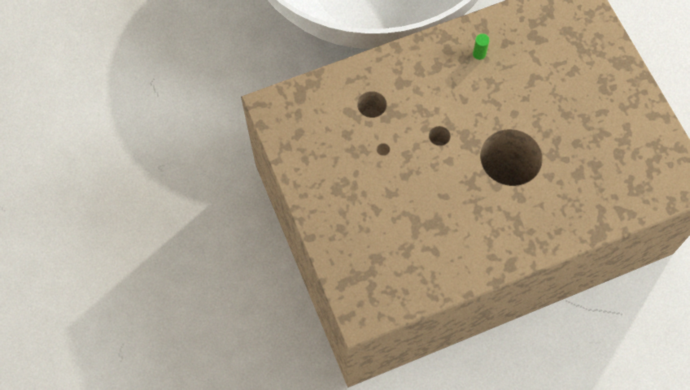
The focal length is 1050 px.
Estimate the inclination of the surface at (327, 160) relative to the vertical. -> 90°
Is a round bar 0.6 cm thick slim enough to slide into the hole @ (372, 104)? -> yes
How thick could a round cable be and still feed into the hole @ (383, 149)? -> 0.5 cm
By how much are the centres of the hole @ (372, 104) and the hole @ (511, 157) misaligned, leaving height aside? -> 5.1 cm
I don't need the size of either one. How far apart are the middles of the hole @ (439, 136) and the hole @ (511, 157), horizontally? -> 2.5 cm
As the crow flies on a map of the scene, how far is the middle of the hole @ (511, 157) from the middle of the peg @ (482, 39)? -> 4.1 cm
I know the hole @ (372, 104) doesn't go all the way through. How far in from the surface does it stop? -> 1.4 cm
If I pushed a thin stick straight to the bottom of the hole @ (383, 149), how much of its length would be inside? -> 0.3 cm
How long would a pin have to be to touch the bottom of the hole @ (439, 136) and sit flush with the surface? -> 1.2 cm
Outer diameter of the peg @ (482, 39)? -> 0.5 cm
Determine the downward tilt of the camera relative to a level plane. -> 68°
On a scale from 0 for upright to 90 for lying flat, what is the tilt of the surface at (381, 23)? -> 90°
